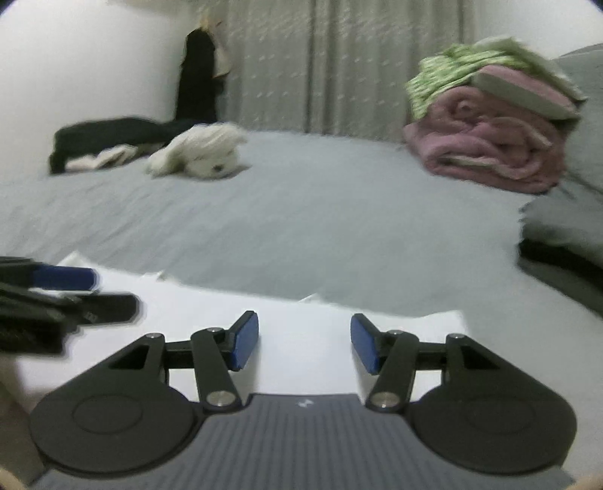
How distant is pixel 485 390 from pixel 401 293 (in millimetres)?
197

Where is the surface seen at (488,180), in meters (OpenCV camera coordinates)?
(0.553, -0.209, 0.687)

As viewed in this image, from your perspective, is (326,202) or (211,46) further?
(211,46)

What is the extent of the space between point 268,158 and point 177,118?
2.009 metres

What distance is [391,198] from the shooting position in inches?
19.16

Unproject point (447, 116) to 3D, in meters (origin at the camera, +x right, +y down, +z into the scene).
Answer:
(0.437, -0.405, 0.700)

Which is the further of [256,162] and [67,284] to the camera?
[256,162]

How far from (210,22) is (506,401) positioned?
302.9 cm

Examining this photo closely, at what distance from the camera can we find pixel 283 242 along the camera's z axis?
319 mm

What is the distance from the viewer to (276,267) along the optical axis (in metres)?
0.273

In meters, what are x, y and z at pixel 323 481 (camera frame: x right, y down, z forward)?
(0.003, 0.037, 0.034)

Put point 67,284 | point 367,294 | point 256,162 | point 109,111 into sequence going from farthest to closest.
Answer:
point 109,111, point 256,162, point 367,294, point 67,284

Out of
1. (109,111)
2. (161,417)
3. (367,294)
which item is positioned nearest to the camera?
(161,417)

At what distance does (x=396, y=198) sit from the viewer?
48.8 centimetres

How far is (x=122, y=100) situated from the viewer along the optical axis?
1572 mm

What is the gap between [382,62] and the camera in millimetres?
1840

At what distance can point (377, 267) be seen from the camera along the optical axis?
28.2 cm

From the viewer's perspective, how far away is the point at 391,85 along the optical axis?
1921 mm

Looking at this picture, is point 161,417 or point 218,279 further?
point 218,279

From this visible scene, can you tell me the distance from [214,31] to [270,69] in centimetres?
74.3

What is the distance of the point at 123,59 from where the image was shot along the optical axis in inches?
56.02

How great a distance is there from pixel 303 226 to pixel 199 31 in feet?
8.618

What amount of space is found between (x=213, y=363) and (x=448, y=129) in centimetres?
88.7
